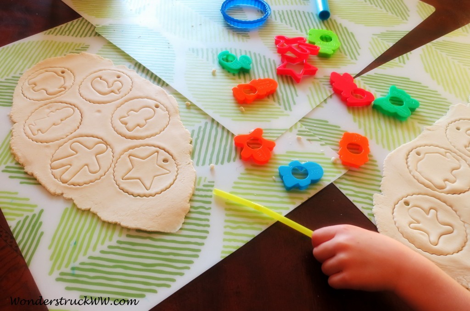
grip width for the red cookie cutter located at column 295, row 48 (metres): 0.037
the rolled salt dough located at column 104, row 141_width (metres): 0.161
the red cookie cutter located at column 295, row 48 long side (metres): 0.062
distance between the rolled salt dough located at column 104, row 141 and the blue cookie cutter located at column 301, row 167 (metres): 0.227
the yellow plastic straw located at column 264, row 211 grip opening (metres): 0.006
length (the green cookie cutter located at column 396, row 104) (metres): 0.057
